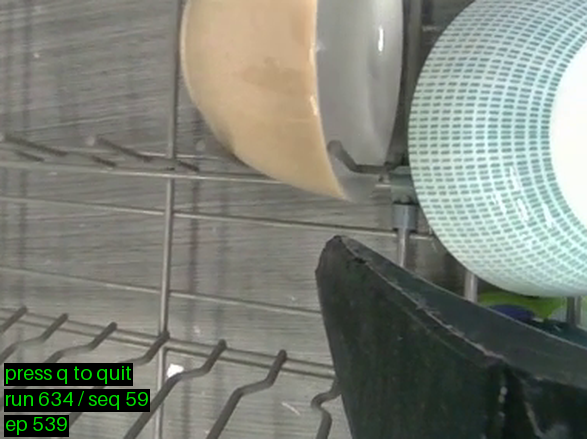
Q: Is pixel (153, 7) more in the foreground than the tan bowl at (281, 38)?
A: no
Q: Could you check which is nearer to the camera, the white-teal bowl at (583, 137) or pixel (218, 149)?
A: the white-teal bowl at (583, 137)
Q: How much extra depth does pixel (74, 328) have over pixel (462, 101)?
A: 16.5 cm
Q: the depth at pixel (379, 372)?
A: 11.9 cm
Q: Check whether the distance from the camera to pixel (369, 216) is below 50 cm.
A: yes
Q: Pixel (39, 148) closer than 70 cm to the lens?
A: yes
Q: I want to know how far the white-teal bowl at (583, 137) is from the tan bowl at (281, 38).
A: 8.9 cm
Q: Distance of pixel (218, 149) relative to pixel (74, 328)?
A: 13.8 cm
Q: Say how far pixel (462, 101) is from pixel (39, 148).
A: 24.8 cm
